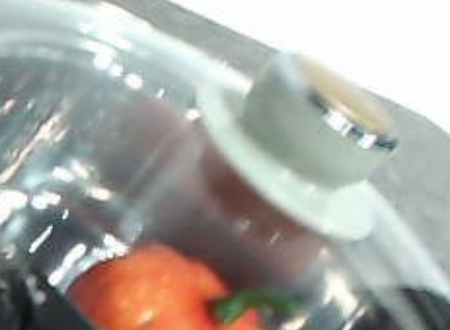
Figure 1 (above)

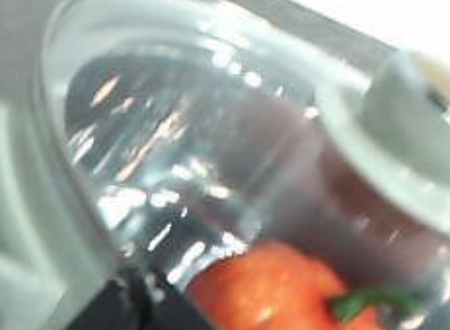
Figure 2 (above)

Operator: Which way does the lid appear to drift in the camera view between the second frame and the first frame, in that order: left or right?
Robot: left
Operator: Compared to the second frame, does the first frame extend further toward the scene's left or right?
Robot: right
